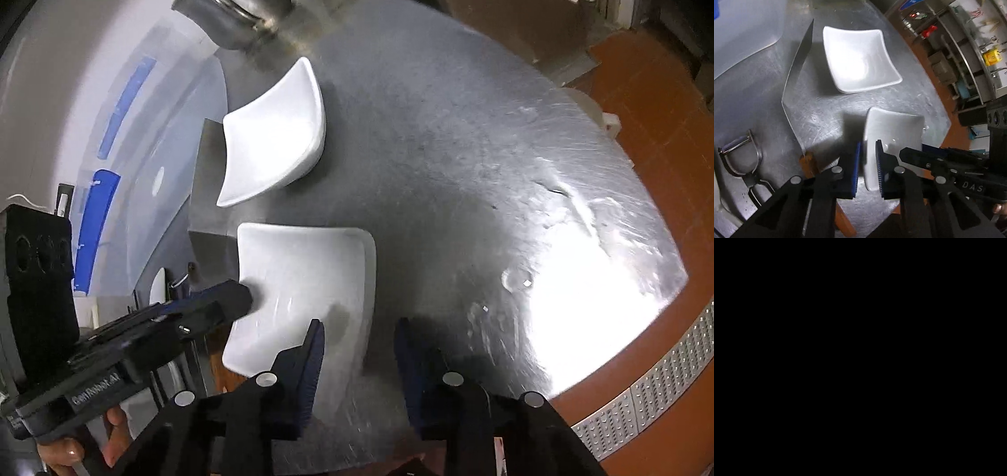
### Please give distance of the point at <763, 130> from the wooden-handled knife at <795, 81>. (Unit: centimeters) Return JSON.
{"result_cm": 7.2}

### Checking: how far is the point at <869, 192> from my camera right now, in centimeters? Return JSON.
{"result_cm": 16.1}

### camera distance: the point at <818, 100> less than the point at <762, 140>? Return JSON.
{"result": false}

### Estimate the distance between the camera and the wooden-handled knife at <795, 81>. (Unit: centimeters) Return JSON.
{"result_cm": 14.7}

### Looking at this photo, what's the depth of the point at <763, 130>, in centimeters? Return JSON.
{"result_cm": 12.0}

### depth from camera for the point at <784, 162>
(Unit: centimeters) Return JSON.
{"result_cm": 12.6}

### Compare the depth of the point at <944, 120> and the point at <793, 90>. Which is farther? Return JSON.
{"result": "point at <944, 120>"}

### Please determine how far apart the point at <762, 140> and the point at <869, 192> are. (Unit: centimeters) Return JSON.
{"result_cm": 14.7}

